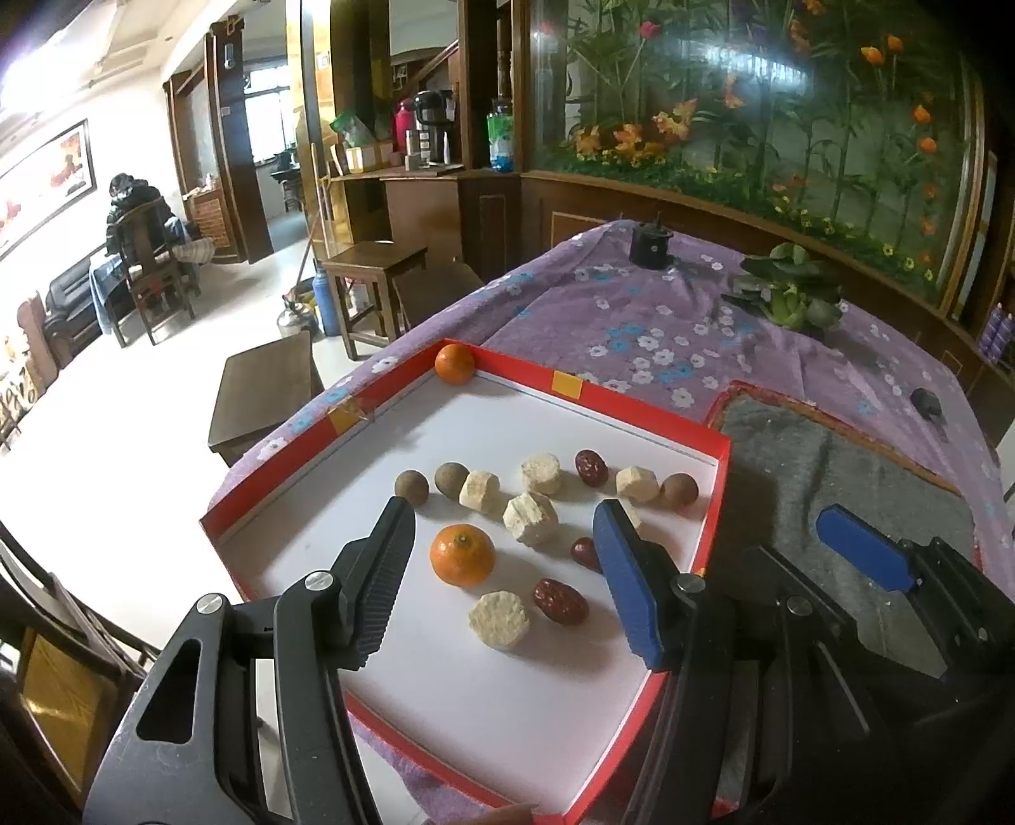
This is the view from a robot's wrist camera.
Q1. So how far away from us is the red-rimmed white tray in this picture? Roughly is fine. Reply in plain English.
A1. Its depth is about 138 millimeters.

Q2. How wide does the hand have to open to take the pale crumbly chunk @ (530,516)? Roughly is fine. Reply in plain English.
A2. About 26 millimeters, judging by the image.

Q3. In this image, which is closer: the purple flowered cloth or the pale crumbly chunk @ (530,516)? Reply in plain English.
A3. The pale crumbly chunk, by the look of it.

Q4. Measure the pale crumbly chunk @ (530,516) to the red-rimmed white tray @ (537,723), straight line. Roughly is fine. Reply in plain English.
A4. Roughly 107 millimeters.

